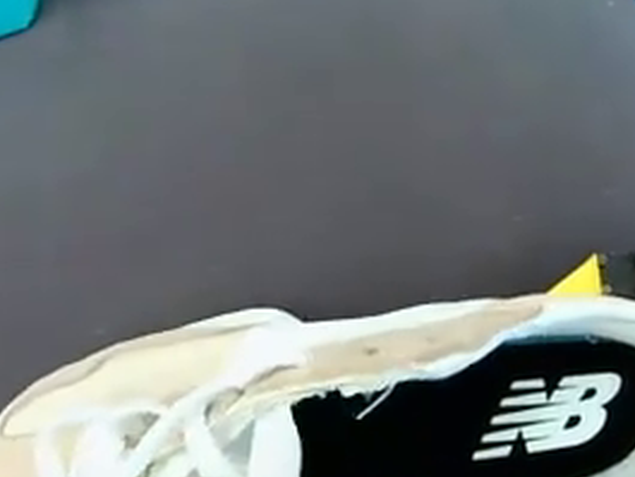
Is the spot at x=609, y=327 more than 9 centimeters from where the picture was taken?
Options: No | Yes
Yes
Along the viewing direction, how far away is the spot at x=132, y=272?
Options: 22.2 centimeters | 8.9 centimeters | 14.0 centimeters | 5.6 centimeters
22.2 centimeters
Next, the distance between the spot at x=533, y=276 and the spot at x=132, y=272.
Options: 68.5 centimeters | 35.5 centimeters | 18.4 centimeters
18.4 centimeters
